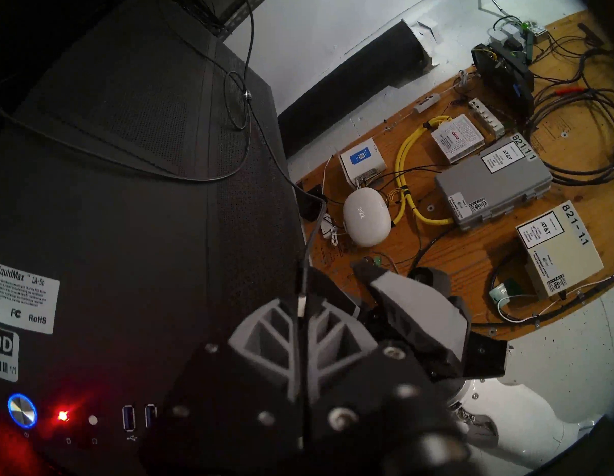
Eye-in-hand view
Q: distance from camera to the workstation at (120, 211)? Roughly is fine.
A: Approximately 160 mm.
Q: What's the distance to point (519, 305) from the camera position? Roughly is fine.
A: Approximately 762 mm.
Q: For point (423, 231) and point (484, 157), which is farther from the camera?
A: Point (423, 231).
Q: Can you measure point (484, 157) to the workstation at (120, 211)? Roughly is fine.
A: Approximately 1084 mm.
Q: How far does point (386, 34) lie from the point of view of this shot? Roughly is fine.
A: Approximately 1232 mm.
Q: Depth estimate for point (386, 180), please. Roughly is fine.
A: Approximately 1236 mm.
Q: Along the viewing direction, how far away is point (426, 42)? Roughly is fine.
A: Approximately 1156 mm.
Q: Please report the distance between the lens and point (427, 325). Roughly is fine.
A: Approximately 116 mm.
